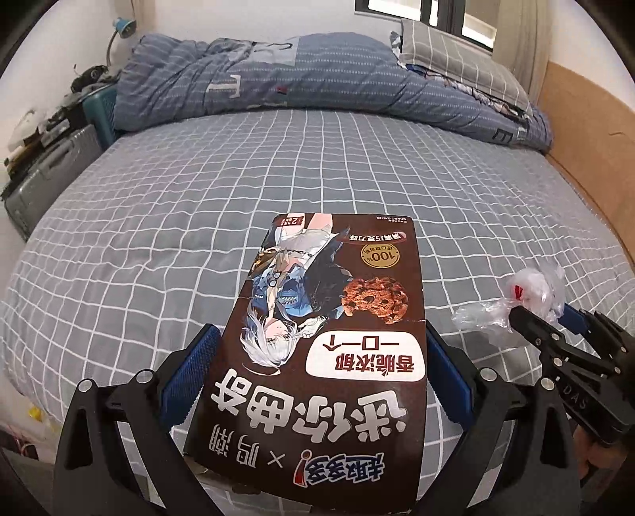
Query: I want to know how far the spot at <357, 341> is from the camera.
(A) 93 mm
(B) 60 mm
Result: A
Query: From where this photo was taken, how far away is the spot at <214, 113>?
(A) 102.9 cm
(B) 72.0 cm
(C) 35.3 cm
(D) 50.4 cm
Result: B
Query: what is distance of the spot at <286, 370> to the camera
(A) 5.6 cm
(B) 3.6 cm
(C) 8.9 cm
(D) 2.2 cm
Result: C
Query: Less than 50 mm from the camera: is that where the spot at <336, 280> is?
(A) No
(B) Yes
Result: A
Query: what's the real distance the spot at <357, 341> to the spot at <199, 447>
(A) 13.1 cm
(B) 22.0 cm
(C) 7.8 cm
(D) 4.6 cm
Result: C
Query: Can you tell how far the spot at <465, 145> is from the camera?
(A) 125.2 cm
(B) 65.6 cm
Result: B
